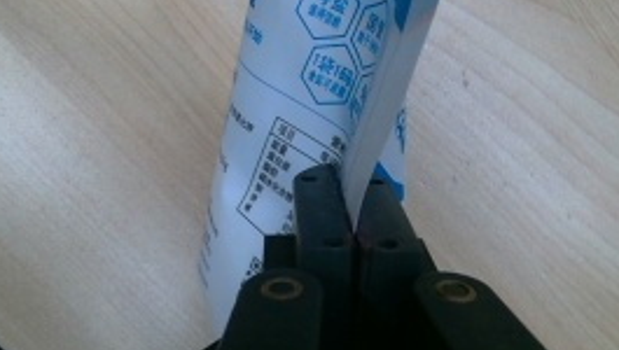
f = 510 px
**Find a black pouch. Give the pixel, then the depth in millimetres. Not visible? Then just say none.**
none

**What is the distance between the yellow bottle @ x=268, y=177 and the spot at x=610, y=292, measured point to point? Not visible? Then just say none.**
none

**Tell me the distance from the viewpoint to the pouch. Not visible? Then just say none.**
It's roughly 123 mm from the lens.

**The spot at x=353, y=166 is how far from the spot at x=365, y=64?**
~26 mm

